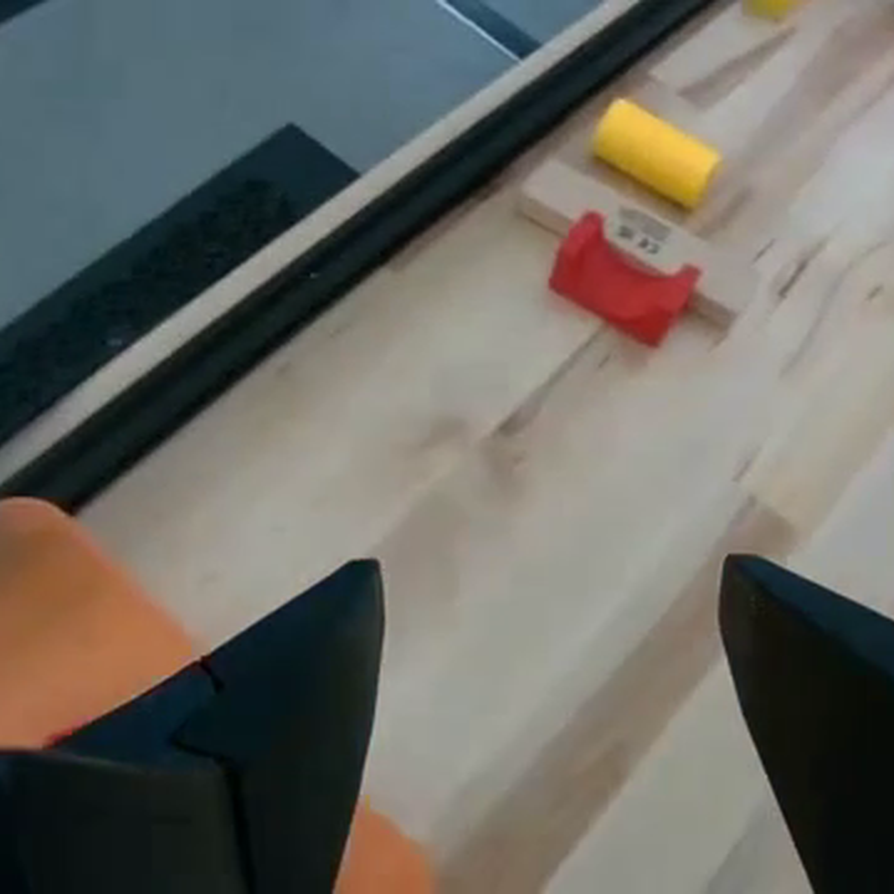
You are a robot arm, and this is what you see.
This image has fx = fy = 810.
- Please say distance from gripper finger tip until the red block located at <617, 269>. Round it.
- Close to 29cm.
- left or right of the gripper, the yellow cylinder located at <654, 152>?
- right
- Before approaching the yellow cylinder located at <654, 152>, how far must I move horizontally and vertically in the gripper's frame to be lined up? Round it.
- Go 8cm to the right and 6cm up.
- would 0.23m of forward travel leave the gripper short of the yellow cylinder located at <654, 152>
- Yes.
